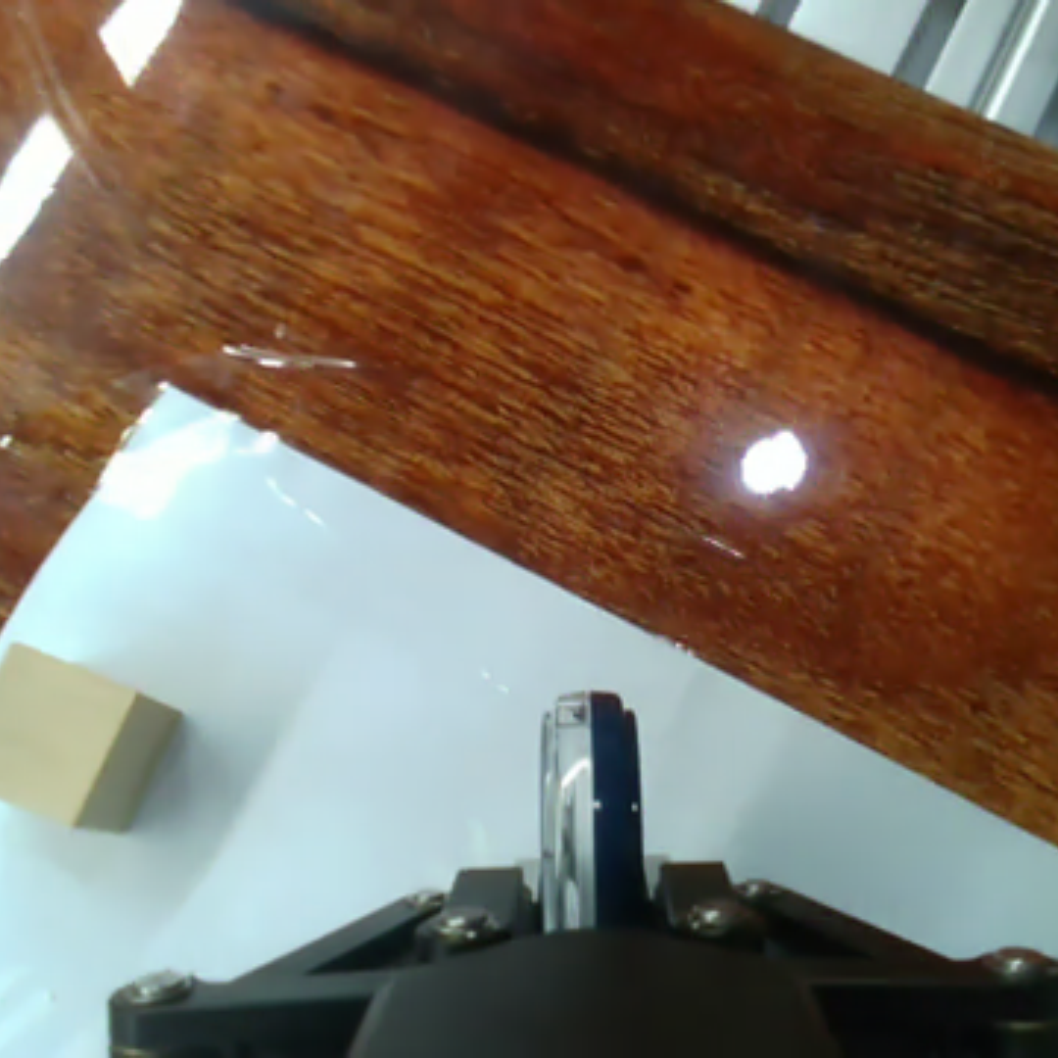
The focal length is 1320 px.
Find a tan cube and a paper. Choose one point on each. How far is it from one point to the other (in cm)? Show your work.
Tan cube: at (66, 736), depth ~ 27.5 cm
Paper: at (360, 650), depth ~ 31.0 cm
Offset in the image plane ~ 5.5 cm
Depth offset = 31.0 - 27.5 = 3.5 cm
Total distance = sqrt(offset in the image plane**2 + depth offset**2) = sqrt(5.5**2 + 3.5**2) = 6.5 cm
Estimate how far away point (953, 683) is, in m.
0.308
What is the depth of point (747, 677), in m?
0.309
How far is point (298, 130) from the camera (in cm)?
34.7
